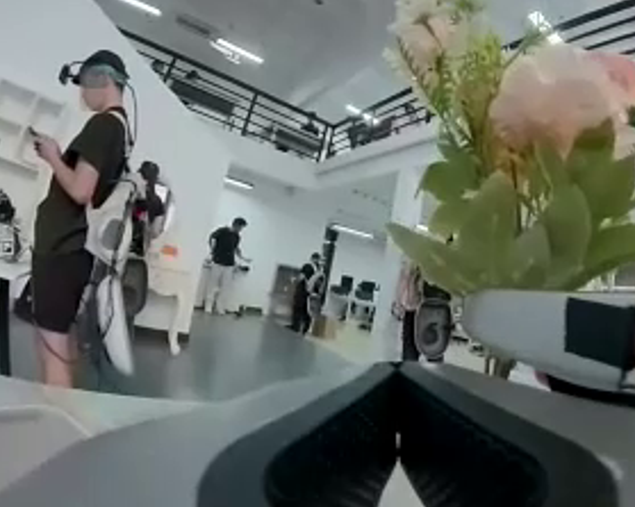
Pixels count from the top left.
Q1. Give the depth of the spot at pixel (378, 348) relative to the camera. In m, please.
A1. roughly 3.59 m

Q2. Which of the two, the spot at pixel (408, 137) or the spot at pixel (372, 155), is further from the camera?
A2. the spot at pixel (372, 155)

Q3. 6 m: is the spot at pixel (185, 298) farther than that from the camera? (Y/N)
A3. N

